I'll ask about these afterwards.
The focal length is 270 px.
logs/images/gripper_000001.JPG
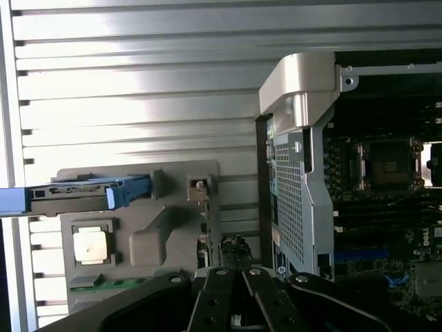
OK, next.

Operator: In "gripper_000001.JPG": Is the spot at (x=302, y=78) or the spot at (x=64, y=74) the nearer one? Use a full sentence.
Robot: For the spot at (x=302, y=78) versus the spot at (x=64, y=74), closer to the camera is the spot at (x=302, y=78).
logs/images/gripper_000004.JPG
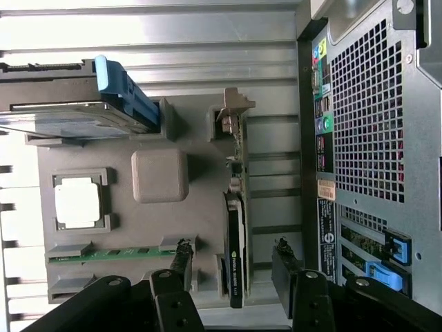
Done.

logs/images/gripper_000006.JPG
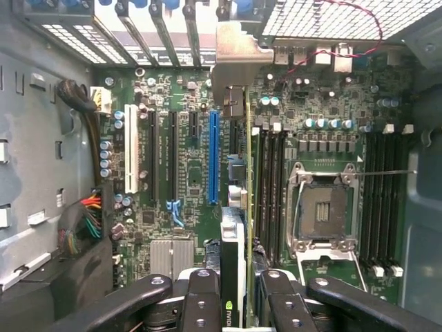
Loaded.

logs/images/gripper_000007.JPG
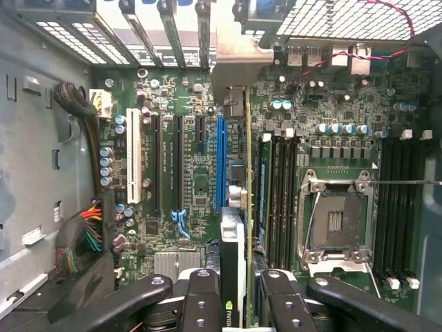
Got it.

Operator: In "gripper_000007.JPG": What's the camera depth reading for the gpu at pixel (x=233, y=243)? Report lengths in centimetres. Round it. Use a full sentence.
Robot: The gpu at pixel (x=233, y=243) appears at a camera distance of 12 cm.
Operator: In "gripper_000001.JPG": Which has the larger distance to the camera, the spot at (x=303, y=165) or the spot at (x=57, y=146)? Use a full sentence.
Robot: Of the two, the spot at (x=303, y=165) and the spot at (x=57, y=146), the farther is the spot at (x=57, y=146).
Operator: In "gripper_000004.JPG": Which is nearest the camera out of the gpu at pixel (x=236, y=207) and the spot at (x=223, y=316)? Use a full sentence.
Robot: From the camera's viewpoint, the closer of the gpu at pixel (x=236, y=207) and the spot at (x=223, y=316) is the gpu at pixel (x=236, y=207).
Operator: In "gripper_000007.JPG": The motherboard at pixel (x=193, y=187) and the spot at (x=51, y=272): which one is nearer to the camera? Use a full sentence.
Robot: Of the motherboard at pixel (x=193, y=187) and the spot at (x=51, y=272), the lower depth value goes to the spot at (x=51, y=272).
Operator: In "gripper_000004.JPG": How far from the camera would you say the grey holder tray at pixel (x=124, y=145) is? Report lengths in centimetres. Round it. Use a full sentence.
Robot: The grey holder tray at pixel (x=124, y=145) is at a depth of 28 cm.
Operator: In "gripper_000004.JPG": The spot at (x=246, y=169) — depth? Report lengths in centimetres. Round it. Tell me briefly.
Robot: The depth of the spot at (x=246, y=169) is 22 cm.
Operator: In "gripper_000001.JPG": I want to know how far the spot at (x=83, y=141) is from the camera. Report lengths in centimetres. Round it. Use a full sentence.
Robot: The distance from the camera to the spot at (x=83, y=141) is 37 cm.
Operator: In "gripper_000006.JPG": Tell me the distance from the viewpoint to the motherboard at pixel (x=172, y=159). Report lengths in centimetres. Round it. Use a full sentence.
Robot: The motherboard at pixel (x=172, y=159) is at a depth of 28 cm.
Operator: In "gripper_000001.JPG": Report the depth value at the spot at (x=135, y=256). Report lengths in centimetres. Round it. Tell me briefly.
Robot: The scene depth at the spot at (x=135, y=256) is 23 cm.
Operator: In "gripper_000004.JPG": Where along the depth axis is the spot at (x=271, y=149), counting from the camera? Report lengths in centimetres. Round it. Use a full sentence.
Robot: The photo places the spot at (x=271, y=149) at a depth of 29 cm.
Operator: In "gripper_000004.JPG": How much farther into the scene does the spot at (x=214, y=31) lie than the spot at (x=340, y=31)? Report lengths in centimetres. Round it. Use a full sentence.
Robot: Along the depth axis, the spot at (x=214, y=31) lies beyond the spot at (x=340, y=31) by 7 cm.
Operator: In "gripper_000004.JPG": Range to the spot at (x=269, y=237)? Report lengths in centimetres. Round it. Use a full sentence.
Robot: The z-distance from the camera to the spot at (x=269, y=237) is 30 cm.
